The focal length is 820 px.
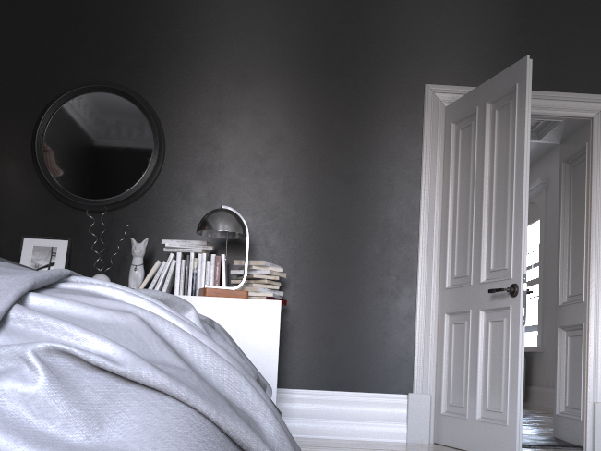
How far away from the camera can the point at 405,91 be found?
19.5 feet

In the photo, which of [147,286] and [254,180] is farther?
[254,180]

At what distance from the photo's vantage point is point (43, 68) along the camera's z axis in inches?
233

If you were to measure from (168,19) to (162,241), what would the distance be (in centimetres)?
166

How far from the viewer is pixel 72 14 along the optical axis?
5976 millimetres

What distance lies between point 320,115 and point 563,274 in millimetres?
2272

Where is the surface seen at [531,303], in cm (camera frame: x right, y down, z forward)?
(372, 126, 1307)

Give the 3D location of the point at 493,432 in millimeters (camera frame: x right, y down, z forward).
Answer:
(1151, 1233, 4781)

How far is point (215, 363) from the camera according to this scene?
1.93 m

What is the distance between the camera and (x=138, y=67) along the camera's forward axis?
19.4 ft

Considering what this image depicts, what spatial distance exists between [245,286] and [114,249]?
105cm

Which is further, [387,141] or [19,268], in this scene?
[387,141]

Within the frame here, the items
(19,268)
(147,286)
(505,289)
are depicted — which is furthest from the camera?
(147,286)

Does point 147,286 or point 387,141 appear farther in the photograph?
point 387,141

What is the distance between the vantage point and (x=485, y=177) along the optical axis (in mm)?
5244

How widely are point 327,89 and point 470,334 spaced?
2.03 meters

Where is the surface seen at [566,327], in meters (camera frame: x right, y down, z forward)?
(2.03, 0.78, 6.17)

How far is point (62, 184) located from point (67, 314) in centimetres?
411

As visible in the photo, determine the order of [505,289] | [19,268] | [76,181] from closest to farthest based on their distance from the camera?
[19,268], [505,289], [76,181]

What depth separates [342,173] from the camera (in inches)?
230

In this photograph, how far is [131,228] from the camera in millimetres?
5733

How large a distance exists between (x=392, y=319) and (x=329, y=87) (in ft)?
5.61

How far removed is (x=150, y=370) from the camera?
5.51ft
